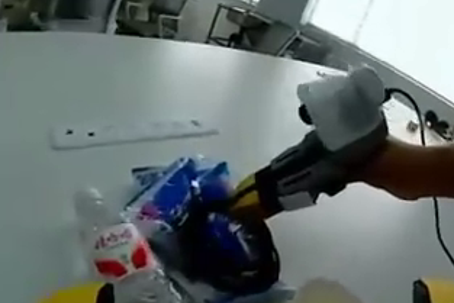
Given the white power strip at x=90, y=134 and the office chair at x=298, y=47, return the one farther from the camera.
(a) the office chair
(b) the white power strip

(a) the office chair

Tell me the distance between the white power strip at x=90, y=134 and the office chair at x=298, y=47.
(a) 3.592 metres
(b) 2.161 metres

(b) 2.161 metres

